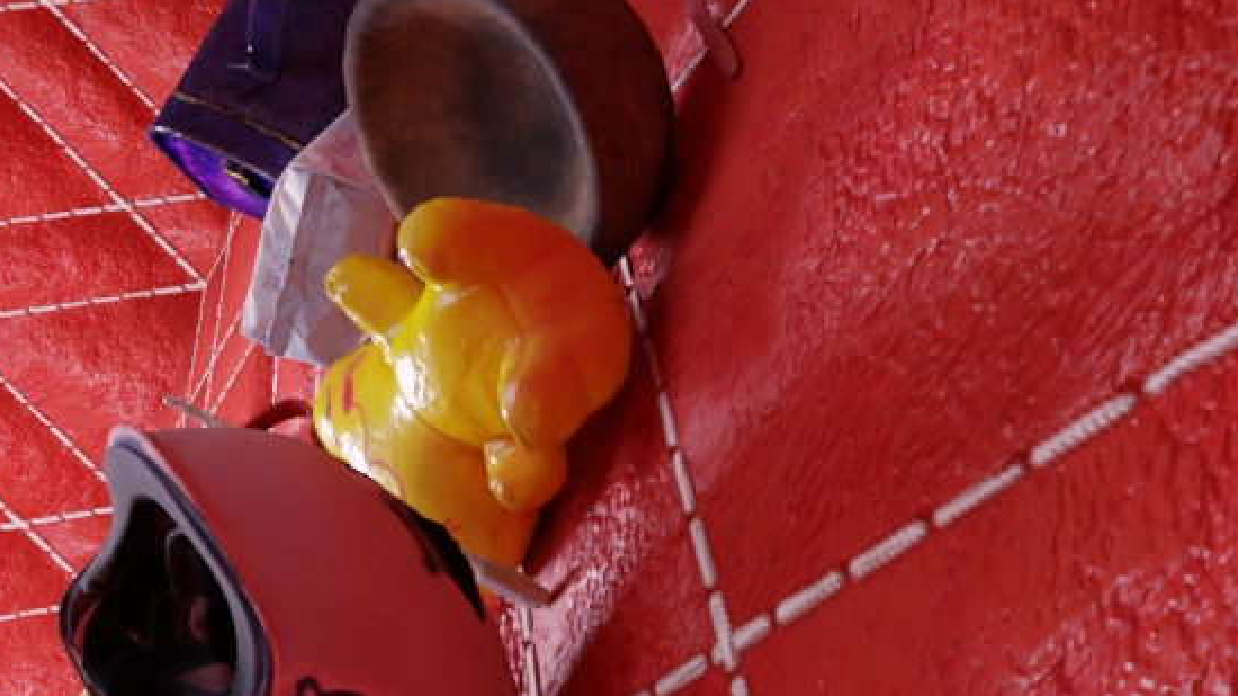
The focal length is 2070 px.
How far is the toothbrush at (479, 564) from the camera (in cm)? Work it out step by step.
Edge pixels: (169, 394), (546, 608)
Physical size across the line of sight ≈ 18.1 cm
Size in the image = √((546 - 169)² + (608 - 394)²) = 434 px
Depth = focal length × physical size / size in the image = 2070 × 18.1 / 434 = 86.3 cm
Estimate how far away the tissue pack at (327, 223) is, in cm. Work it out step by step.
Edge pixels: (347, 111), (271, 355)
Physical size across the line of sight ≈ 14.3 cm
Size in the image = √((347 - 271)² + (355 - 111)²) = 256 px
Depth = focal length × physical size / size in the image = 2070 × 14.3 / 256 = 115.6 cm
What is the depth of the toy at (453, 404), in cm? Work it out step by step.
Edge pixels: (549, 220), (395, 495)
Physical size across the line of sight ≈ 13.5 cm
Size in the image = √((549 - 395)² + (495 - 220)²) = 315 px
Depth = focal length × physical size / size in the image = 2070 × 13.5 / 315 = 88.7 cm
